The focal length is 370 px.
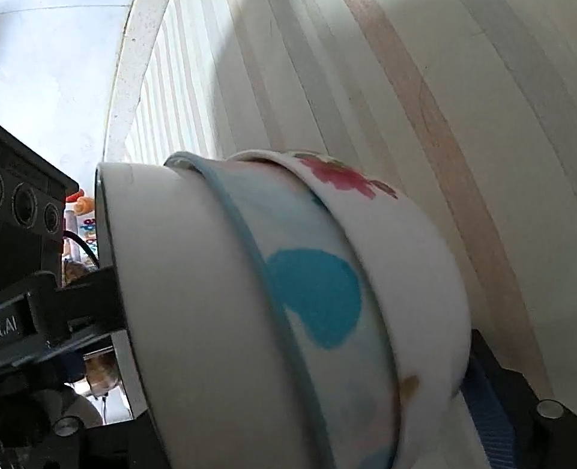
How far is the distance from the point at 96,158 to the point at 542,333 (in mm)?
662

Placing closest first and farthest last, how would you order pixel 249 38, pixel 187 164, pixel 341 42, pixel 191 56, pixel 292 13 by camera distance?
1. pixel 187 164
2. pixel 341 42
3. pixel 292 13
4. pixel 249 38
5. pixel 191 56

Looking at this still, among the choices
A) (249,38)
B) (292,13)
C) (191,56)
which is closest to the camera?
(292,13)

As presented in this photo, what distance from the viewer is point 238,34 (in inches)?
8.95

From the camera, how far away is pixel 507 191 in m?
0.099

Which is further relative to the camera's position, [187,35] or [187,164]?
[187,35]

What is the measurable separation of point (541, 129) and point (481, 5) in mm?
47

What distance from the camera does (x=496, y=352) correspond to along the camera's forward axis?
4.30 inches

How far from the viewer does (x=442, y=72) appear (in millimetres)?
111

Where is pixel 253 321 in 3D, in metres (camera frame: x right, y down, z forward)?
(-0.007, 0.016, 0.069)

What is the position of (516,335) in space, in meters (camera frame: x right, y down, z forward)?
(0.074, 0.034, 0.102)

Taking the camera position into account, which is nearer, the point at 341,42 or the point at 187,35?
the point at 341,42

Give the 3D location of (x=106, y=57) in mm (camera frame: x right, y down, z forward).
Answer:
(-239, -217, 390)

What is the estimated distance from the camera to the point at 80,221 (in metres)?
0.748

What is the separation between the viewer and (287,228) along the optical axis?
0.261ft

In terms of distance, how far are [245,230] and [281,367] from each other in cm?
2.8

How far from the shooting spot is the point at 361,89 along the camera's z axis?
0.472 feet

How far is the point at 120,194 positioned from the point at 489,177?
104 millimetres

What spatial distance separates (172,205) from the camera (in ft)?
0.247

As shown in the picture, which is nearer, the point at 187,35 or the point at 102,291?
the point at 102,291

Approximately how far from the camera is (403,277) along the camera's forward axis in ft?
0.281

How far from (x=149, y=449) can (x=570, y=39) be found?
150 mm

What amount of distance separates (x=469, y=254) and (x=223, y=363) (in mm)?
90
